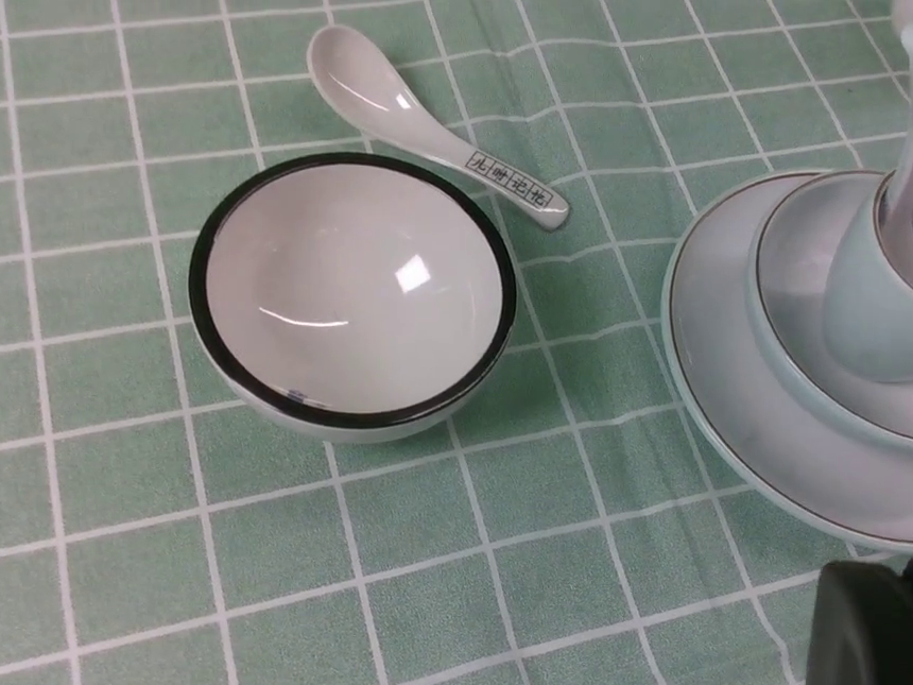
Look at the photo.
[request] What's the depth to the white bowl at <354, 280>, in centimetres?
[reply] 36.6 cm.
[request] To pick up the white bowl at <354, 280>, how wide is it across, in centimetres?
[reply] 11.1 cm.
